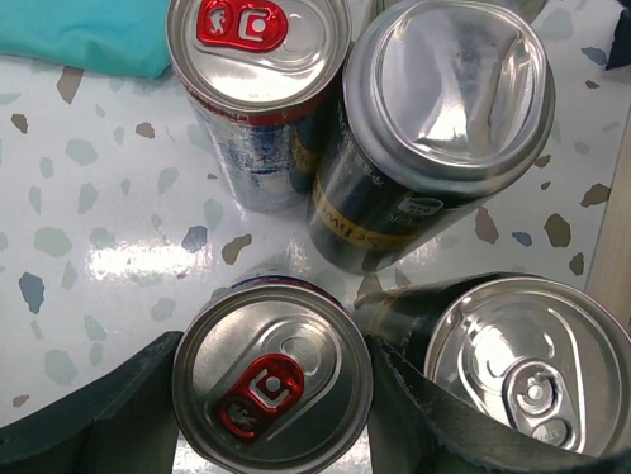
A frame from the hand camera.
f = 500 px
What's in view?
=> Four cans, teal fabric, black gripper fingers, speckled surface
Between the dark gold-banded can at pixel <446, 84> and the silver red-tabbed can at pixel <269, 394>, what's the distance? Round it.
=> 9cm.
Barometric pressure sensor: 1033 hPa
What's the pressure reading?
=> The barometric pressure reads 1033 hPa.
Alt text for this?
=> Four drink cans on a speckled white surface, with black gripper fingers around the nearest one.
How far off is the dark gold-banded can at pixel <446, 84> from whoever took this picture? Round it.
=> 12cm.
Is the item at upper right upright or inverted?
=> Inverted
